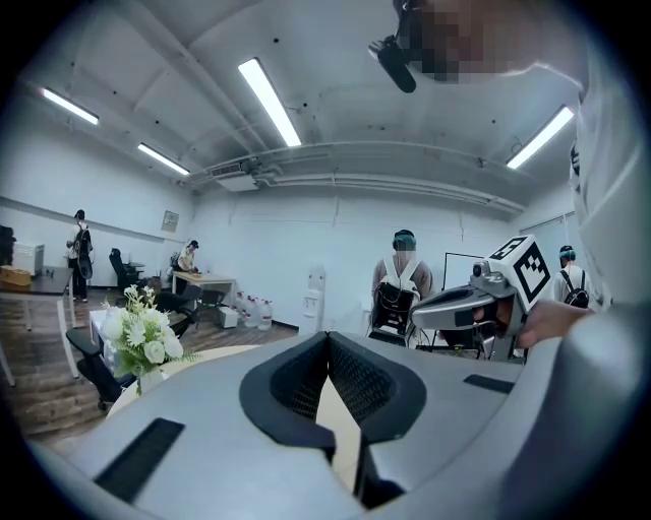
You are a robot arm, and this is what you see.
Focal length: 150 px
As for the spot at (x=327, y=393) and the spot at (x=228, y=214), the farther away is the spot at (x=228, y=214).
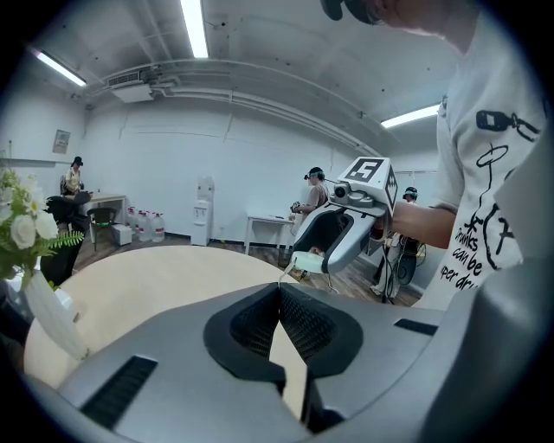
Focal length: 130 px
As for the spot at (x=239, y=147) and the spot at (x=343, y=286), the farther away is the spot at (x=239, y=147).
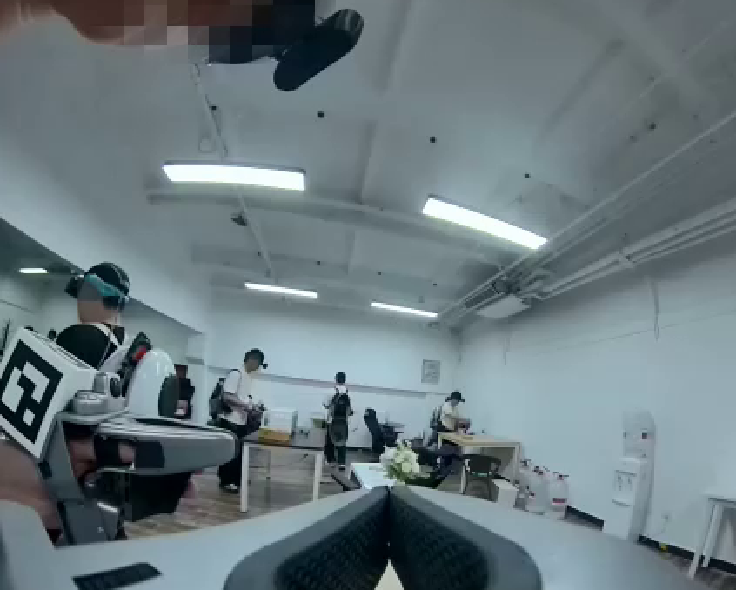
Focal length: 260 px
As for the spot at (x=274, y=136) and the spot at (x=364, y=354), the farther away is the spot at (x=364, y=354).
